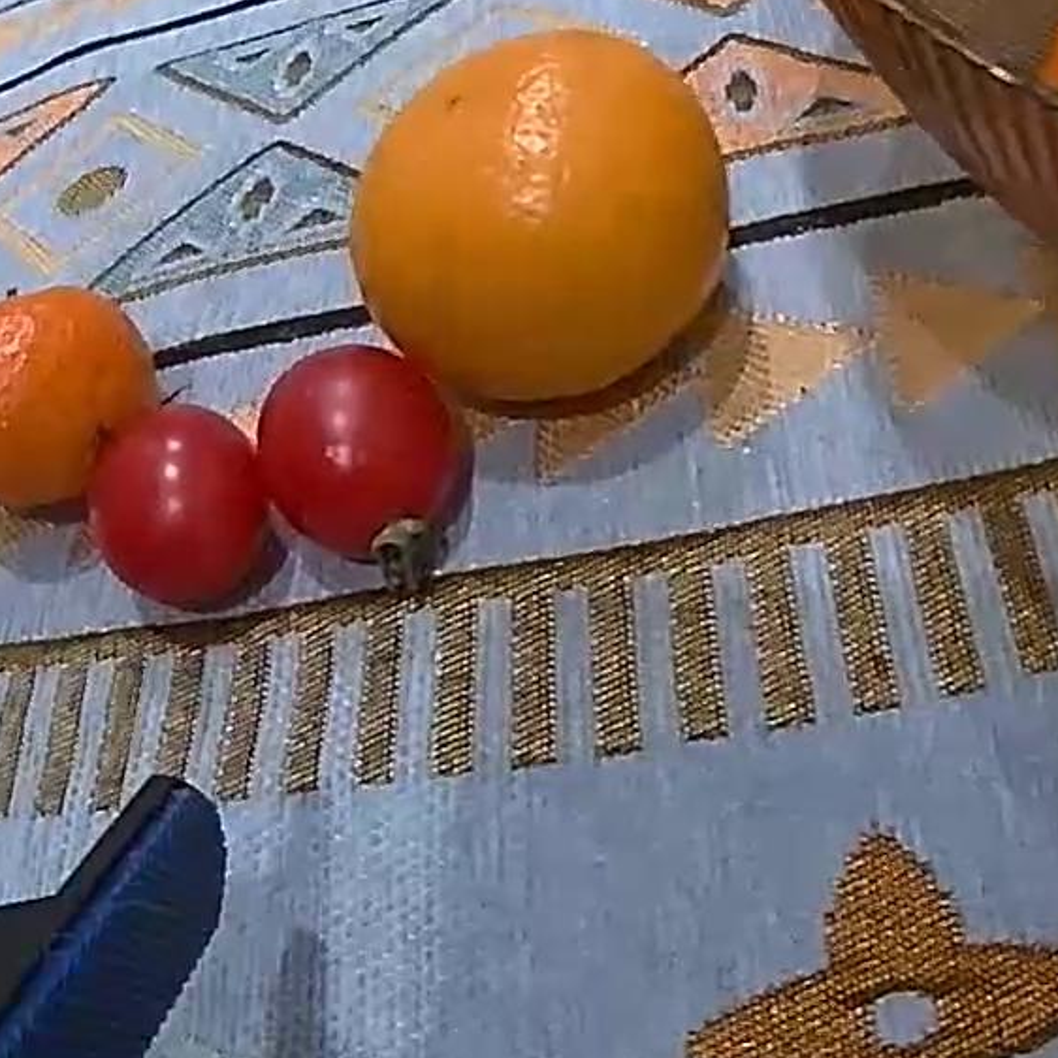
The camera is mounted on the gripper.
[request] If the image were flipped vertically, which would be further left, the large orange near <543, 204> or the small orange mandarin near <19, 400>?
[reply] the small orange mandarin
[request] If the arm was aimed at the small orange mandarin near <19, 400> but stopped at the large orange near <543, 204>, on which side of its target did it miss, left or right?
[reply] right
